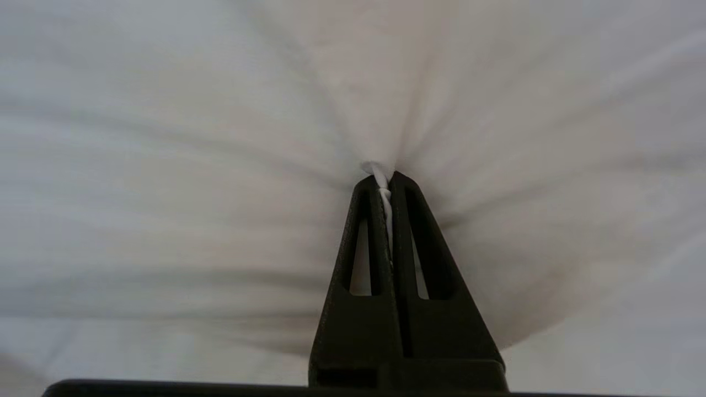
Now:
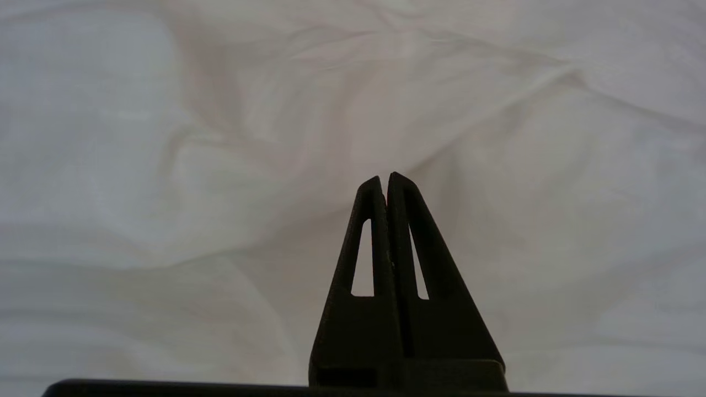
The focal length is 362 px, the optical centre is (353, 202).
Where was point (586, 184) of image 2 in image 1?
out of view
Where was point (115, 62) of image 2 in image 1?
out of view
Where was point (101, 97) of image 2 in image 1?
out of view
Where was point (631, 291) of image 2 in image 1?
out of view
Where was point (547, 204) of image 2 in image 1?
out of view
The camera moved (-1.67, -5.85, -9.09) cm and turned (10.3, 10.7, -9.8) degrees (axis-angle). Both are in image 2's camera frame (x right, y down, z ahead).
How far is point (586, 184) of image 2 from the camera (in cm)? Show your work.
Match in image 1: out of view, so can't triangulate
Estimated depth ~ 20.9 cm
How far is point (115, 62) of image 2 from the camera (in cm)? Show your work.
Match in image 1: out of view, so can't triangulate
Estimated depth ~ 16.9 cm
